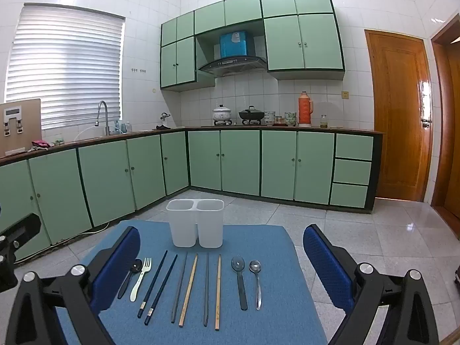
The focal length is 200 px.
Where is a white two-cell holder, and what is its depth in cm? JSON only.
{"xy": [185, 212], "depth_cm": 50.4}
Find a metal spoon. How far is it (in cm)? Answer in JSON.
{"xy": [255, 266], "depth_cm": 43.9}
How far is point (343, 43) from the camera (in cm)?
171.5
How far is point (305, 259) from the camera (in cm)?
113.2
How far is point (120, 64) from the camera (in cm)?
200.1
